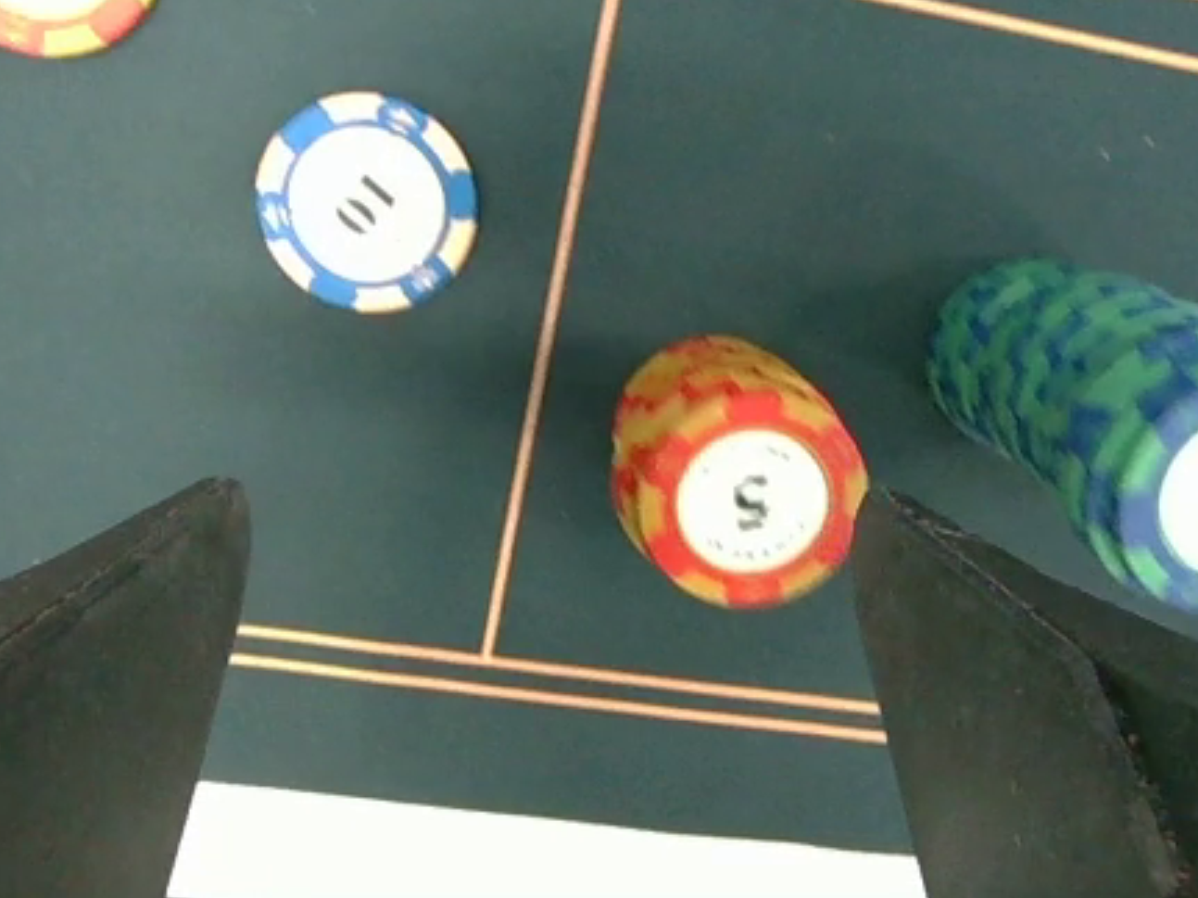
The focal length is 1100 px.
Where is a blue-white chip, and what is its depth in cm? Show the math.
Pixel: (365, 182)
Endpoints: (257, 202), (476, 202)
Apparent size = 476 − 257 = 219 px
Actual size ≈ 4.0 cm
Depth = focal length × actual size ÷ apparent size = 1100 × 4.0 ÷ 219 = 20.1 cm
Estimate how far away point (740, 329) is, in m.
0.222
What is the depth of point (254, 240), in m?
0.209
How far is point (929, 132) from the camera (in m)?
0.213
